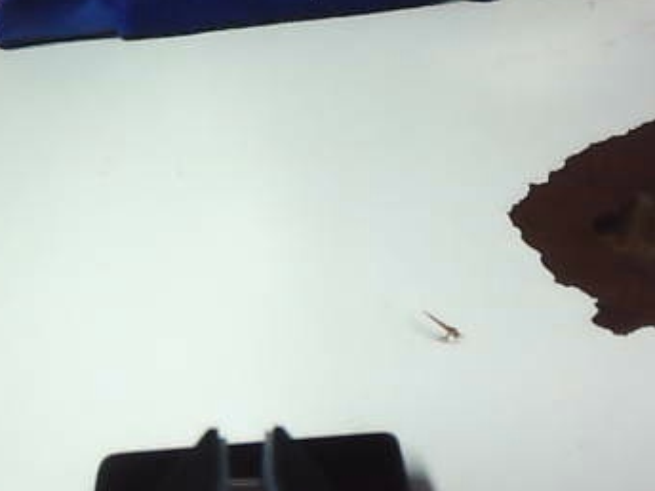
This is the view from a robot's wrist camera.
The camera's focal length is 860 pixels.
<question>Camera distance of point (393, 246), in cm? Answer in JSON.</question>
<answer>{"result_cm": 22.5}</answer>
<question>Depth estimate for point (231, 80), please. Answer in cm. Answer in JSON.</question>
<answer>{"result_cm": 30.1}</answer>
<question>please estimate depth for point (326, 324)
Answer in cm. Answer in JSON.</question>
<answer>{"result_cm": 20.3}</answer>
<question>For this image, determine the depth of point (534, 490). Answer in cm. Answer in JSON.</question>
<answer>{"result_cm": 16.7}</answer>
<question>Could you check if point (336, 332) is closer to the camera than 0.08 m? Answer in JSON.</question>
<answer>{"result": false}</answer>
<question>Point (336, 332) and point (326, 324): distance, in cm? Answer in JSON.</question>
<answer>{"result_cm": 0.4}</answer>
